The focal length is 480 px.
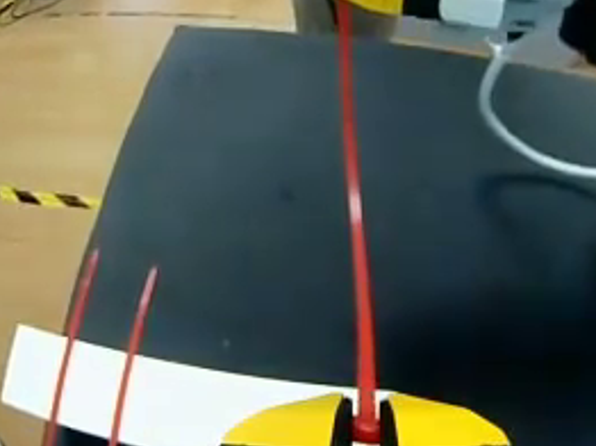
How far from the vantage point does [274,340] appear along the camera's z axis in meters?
0.424

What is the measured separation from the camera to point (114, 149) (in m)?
1.489

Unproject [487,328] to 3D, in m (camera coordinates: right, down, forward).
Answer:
(0.177, 0.103, 0.426)

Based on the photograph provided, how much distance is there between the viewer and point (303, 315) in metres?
0.436

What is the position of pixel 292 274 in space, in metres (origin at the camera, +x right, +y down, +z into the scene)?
(-0.006, 0.049, 0.456)

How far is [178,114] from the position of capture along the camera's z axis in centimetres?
55.2

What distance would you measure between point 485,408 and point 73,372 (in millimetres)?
340

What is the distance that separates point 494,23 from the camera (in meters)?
0.205

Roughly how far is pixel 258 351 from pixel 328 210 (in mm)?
161

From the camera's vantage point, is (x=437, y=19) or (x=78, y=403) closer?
(x=437, y=19)

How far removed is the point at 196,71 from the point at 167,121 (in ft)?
0.286

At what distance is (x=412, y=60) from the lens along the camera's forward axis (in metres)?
0.603

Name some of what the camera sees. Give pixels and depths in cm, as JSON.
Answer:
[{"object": "white block", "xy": [149, 403], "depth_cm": 29.3}]

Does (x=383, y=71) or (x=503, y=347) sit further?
(x=383, y=71)

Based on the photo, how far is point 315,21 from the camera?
80.1 cm

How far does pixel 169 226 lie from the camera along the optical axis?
0.480 metres

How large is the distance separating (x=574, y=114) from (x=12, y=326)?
143.4cm

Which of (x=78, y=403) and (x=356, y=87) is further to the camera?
(x=356, y=87)
